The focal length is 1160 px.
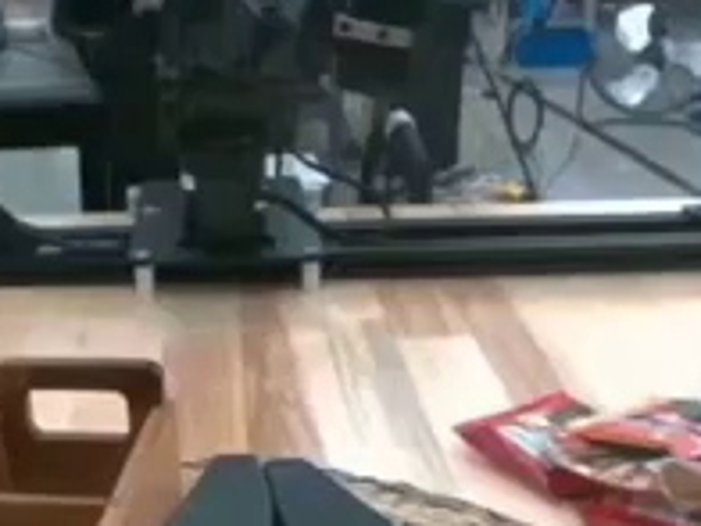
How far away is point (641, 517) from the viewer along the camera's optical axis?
0.475 m

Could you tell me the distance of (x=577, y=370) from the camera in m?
0.622

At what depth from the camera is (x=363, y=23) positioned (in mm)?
596

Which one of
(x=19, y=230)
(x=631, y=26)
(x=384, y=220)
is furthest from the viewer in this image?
(x=631, y=26)

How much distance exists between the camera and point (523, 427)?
1.807ft

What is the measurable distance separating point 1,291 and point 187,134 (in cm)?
15.6

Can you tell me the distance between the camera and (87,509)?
0.375 m

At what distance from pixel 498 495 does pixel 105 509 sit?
7.26 inches

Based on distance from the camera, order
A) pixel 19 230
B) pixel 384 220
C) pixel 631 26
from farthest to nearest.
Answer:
pixel 631 26 > pixel 384 220 > pixel 19 230

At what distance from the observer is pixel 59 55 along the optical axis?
49.90 inches

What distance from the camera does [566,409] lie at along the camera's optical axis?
571 millimetres

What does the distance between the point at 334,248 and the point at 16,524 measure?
416 millimetres

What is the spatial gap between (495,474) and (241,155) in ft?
1.023

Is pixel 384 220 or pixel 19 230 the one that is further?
pixel 384 220

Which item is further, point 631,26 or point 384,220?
point 631,26

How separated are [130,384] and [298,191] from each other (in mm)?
368

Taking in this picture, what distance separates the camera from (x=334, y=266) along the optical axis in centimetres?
76.8

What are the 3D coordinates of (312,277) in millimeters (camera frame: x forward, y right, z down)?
(742, -27, 9)

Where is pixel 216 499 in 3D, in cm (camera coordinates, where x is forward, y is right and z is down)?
(9.5, -1.1, 2.0)

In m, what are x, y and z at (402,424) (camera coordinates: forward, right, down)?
(0.556, 0.022, 0.076)

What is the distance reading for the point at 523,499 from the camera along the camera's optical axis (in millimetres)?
491

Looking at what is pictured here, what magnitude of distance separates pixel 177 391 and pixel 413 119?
18.4 centimetres
